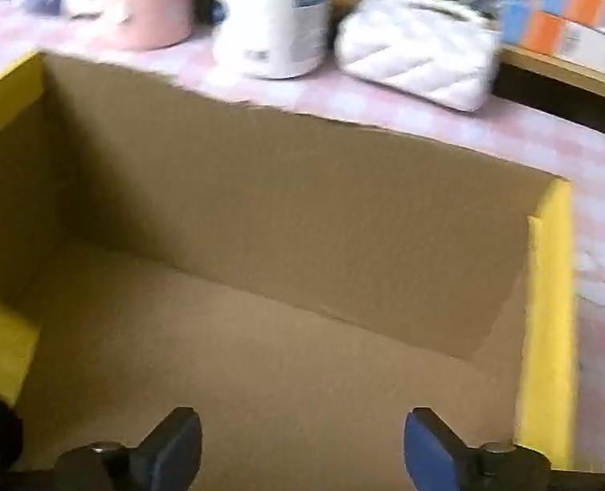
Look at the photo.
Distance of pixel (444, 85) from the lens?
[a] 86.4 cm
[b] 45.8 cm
b
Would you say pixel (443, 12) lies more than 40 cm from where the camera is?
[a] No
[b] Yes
b
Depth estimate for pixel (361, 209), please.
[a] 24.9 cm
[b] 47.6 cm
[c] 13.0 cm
a
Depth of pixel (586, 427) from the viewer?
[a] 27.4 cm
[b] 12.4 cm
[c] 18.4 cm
a
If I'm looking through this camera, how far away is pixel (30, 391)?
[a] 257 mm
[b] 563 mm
a
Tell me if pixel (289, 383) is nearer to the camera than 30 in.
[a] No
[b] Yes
b
